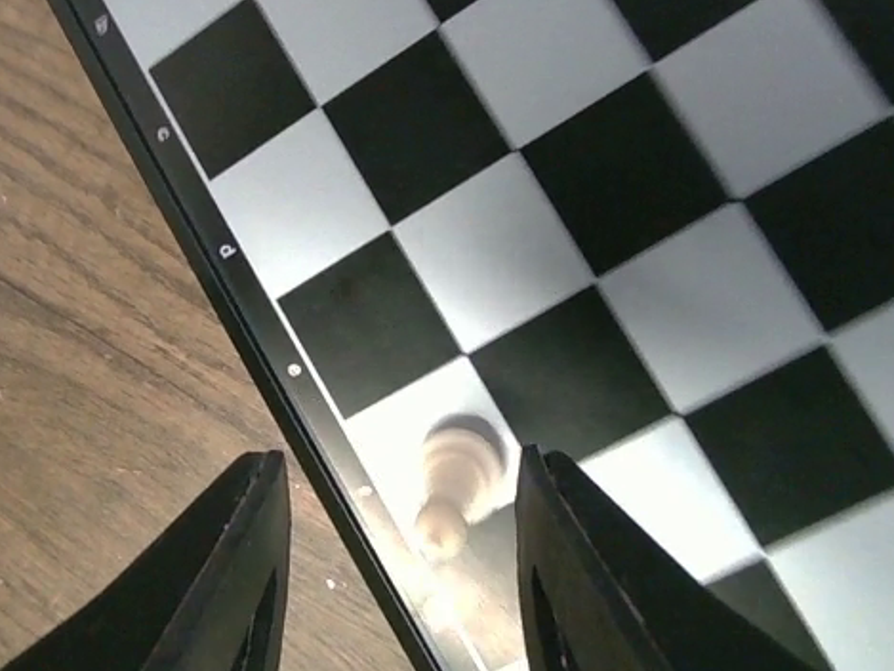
tip-to-board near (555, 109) offset (centimetres) = right: 3.2; up: 2.8; forward: 7.9
